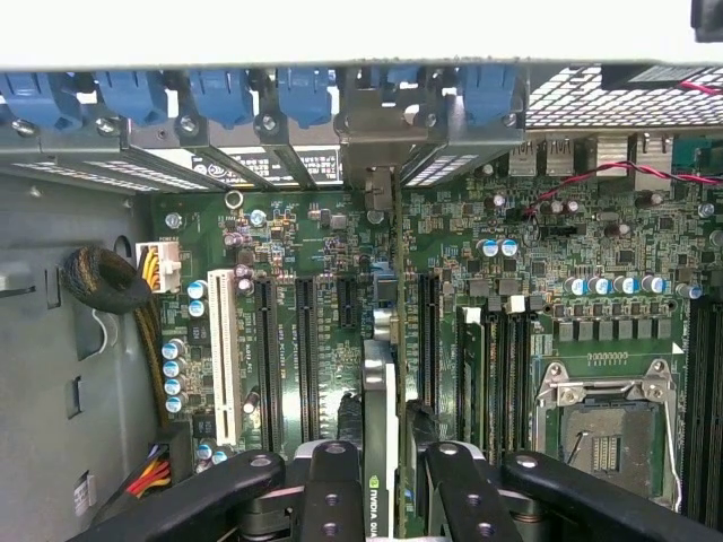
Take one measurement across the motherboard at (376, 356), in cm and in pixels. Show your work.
Actual size ~ 27.1 cm
Edge pixels: (167, 376), (688, 327)
Size in pixels = sqrt((688 - 167)**2 + (376 - 327)**2) = 523 px
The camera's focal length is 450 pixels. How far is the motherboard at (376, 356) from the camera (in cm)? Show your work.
Depth = focal length * actual size / size in pixels = 450 * 27.1 / 523 = 23.3 cm
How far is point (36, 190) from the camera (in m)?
0.148
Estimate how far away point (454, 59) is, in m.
0.073
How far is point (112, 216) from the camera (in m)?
0.194
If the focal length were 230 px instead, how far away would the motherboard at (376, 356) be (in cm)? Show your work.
Depth = focal length * actual size / size in pixels = 230 * 27.1 / 523 = 11.9 cm
